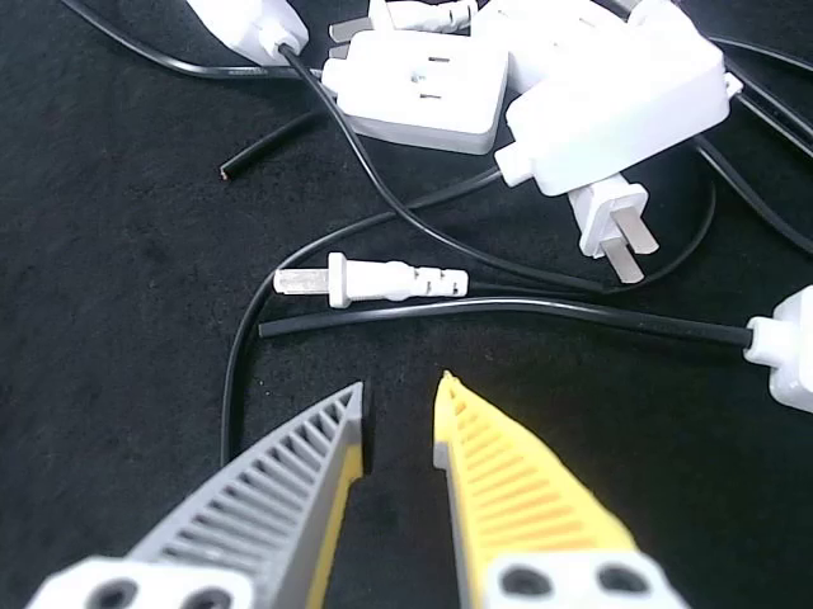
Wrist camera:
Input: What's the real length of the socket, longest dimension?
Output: 5.6 centimeters
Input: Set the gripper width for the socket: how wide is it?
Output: 3.4 centimeters
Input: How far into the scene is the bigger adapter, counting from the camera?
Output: 14.0 centimeters
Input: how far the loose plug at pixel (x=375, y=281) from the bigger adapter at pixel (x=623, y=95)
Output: 7.8 centimeters
